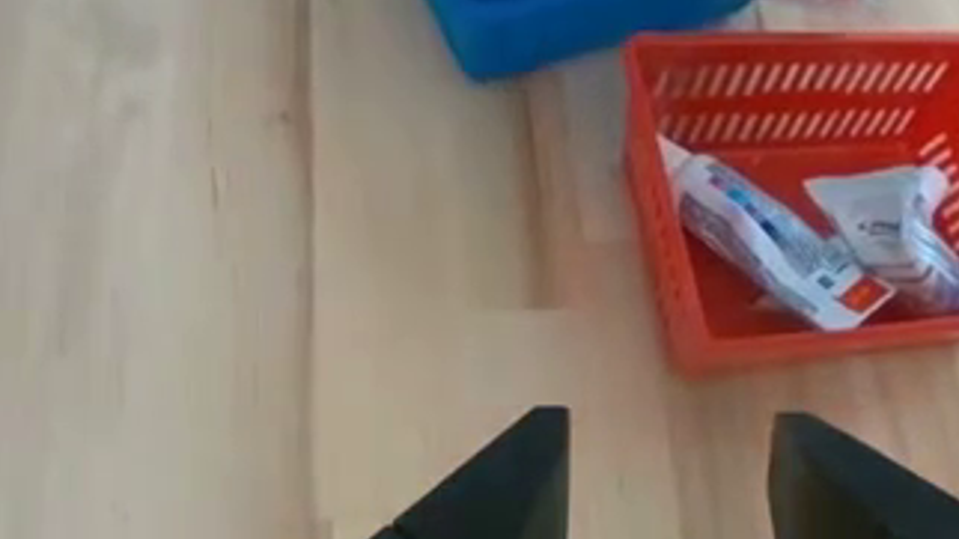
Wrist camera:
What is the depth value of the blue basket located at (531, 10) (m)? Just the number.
0.326
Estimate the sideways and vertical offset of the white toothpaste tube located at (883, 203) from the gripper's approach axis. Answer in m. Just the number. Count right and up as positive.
(0.078, -0.030)
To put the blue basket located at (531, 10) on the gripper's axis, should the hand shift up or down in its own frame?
up
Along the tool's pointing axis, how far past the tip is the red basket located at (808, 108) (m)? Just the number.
0.269
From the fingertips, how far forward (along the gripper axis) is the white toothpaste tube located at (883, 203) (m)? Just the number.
0.200
